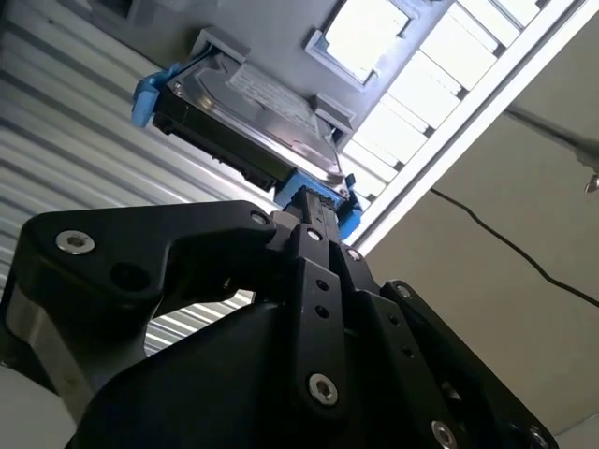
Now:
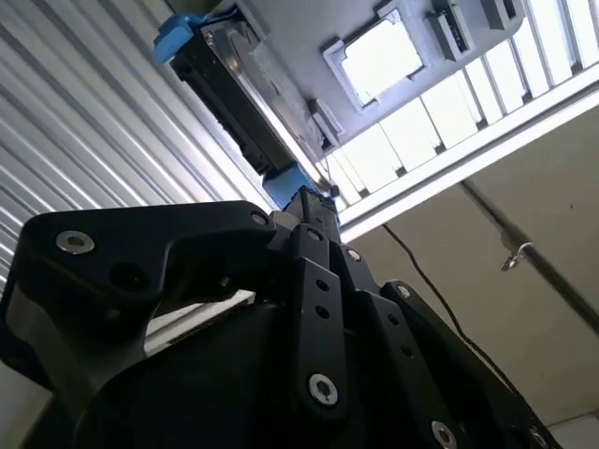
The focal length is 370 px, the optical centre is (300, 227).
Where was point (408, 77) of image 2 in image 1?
[398, 36]
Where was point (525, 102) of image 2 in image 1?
[541, 7]
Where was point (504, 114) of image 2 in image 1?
[521, 29]
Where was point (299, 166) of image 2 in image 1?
[299, 170]
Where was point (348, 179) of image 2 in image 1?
[377, 157]
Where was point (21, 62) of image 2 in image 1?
[63, 161]
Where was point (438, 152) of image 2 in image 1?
[461, 98]
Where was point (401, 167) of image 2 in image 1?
[428, 127]
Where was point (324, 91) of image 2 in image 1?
[321, 83]
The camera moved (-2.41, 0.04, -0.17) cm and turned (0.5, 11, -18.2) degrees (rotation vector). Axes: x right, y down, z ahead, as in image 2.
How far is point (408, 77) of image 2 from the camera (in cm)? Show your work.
In image 1: (398, 36)
Lens distortion: small
Without the rotation = (398, 36) rotated by (-0.5, -11, 18.2) degrees = (377, 76)
Shift in x = 377 - 408 = -31 px
Pixels from centre = 377 - 300 = 77 px
Depth = (focal length · move right - pixels from centre · move ahead) / shift = (370 · (-2.41) - 77 · (-0.17)) / (-31) = (-891.7 - (-13.09)) / (-31) = -878.61 / (-31) = 28.3 cm
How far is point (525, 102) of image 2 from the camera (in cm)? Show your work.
In image 1: (541, 7)
Lens distortion: small
Without the rotation = (541, 7) rotated by (-0.5, -11, 18.2) degrees = (498, 101)
Shift in x = 498 - 525 = -27 px
Pixels from centre = 498 - 300 = 198 px
Depth = (focal length · move right - pixels from centre · move ahead) / shift = (370 · (-2.41) - 198 · (-0.17)) / (-27) = (-891.7 - (-33.66)) / (-27) = -858.04 / (-27) = 31.8 cm
